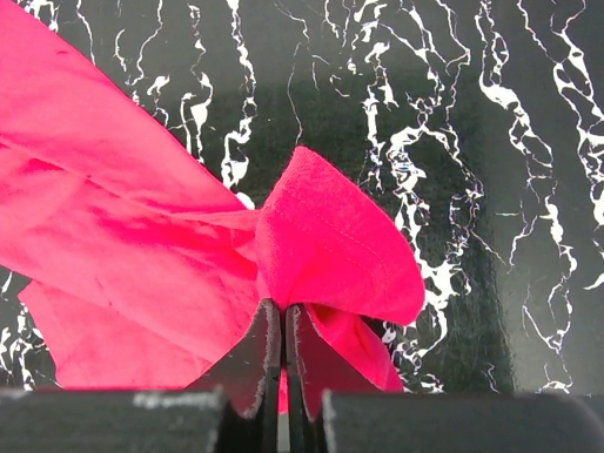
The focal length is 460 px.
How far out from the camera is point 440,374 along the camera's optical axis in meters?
0.344

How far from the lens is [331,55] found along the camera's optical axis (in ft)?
1.281

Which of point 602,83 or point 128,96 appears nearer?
point 602,83

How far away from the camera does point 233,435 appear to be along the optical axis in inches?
1.69

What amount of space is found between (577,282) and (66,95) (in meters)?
0.448

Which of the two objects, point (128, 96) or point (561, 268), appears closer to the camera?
point (561, 268)

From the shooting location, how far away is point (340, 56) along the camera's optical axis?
15.34 inches

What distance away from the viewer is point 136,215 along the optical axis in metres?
0.372

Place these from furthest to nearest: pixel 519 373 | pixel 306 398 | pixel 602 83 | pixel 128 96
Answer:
1. pixel 128 96
2. pixel 602 83
3. pixel 519 373
4. pixel 306 398

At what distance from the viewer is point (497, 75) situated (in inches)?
14.62

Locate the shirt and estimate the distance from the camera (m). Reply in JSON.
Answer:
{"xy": [85, 201], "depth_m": 0.379}

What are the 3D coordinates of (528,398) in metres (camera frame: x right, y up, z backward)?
(0.017, -0.013, -0.034)

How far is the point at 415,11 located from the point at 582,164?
0.179m

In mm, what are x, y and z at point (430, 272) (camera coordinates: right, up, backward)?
(99, -36, -356)

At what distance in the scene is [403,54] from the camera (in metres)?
0.383

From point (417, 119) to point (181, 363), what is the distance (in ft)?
0.891

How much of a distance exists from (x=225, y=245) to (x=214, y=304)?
0.159 ft

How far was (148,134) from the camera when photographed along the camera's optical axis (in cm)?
39.2
